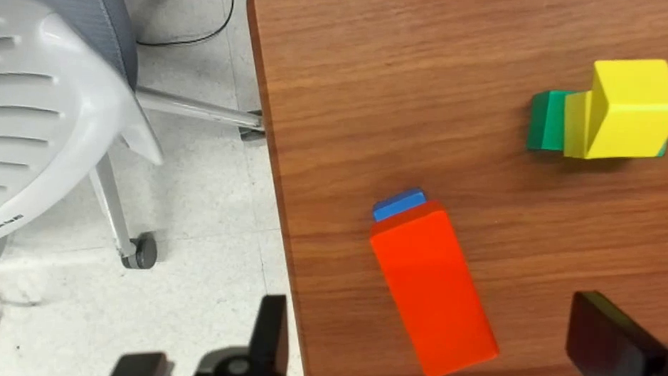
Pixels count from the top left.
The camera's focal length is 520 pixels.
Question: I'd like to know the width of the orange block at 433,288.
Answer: 2.8 cm

